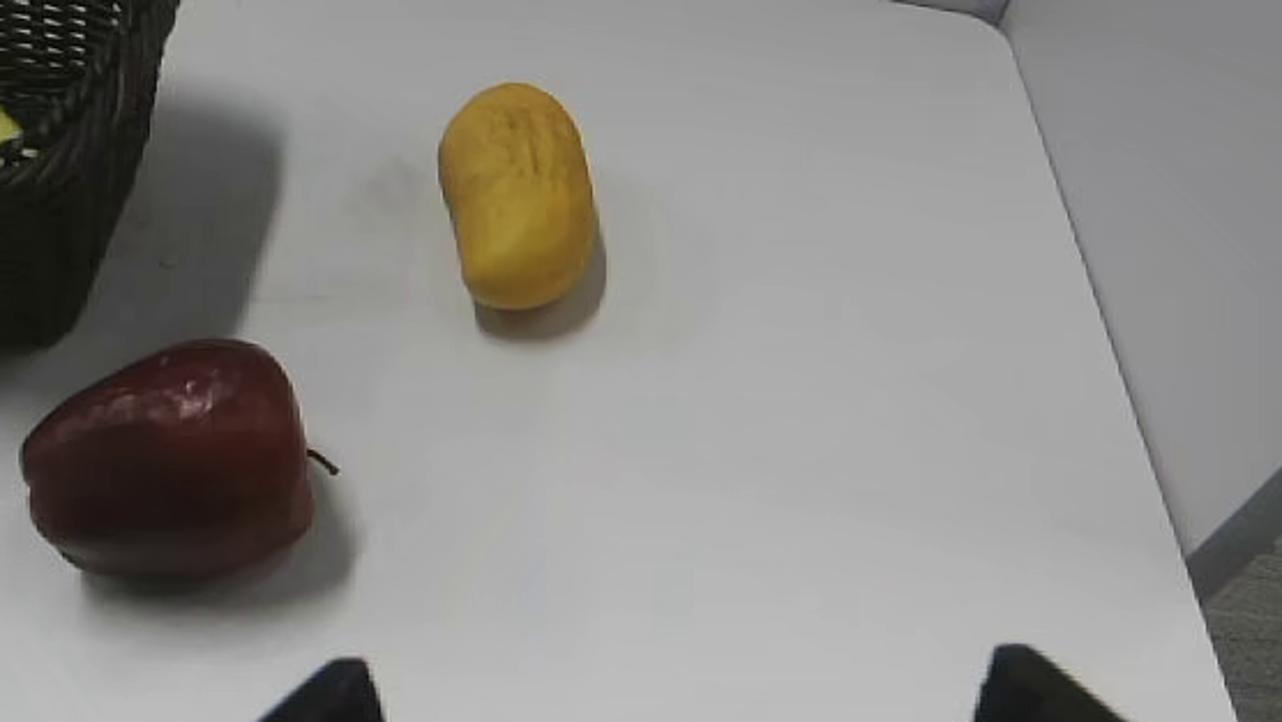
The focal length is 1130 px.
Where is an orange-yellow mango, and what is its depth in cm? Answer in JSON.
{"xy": [517, 192], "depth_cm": 47.5}
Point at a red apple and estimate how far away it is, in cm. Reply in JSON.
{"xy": [169, 457], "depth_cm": 34.8}
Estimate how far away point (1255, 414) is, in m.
0.44
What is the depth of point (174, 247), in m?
0.49
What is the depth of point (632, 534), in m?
0.43
